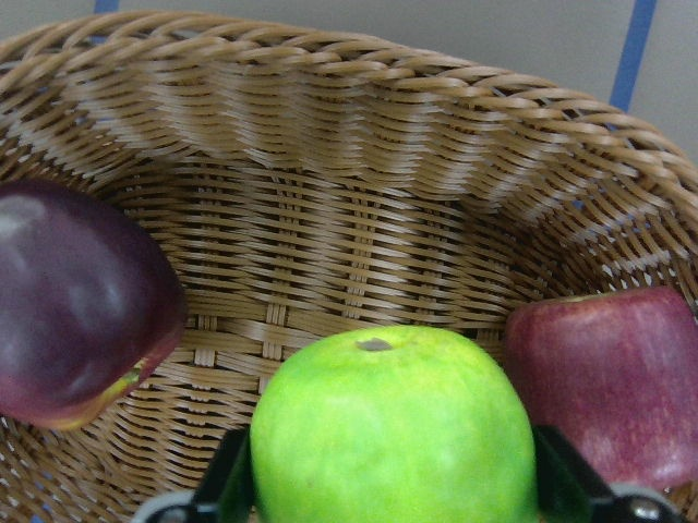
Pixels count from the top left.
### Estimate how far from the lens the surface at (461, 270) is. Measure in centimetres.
The camera sees the surface at (461, 270) at a depth of 23.6 centimetres.

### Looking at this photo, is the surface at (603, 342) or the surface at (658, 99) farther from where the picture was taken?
For the surface at (603, 342) versus the surface at (658, 99), the deeper object is the surface at (658, 99).

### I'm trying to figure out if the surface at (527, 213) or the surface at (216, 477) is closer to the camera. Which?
The surface at (527, 213) and the surface at (216, 477) differ in depth, and the closer of them is the surface at (216, 477).

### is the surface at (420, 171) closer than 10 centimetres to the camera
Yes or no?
No.

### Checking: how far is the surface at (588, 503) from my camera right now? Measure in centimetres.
The distance from the camera to the surface at (588, 503) is 11.0 centimetres.

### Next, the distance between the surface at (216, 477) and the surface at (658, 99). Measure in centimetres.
Going straight from the surface at (216, 477) to the surface at (658, 99) covers 24.8 centimetres.

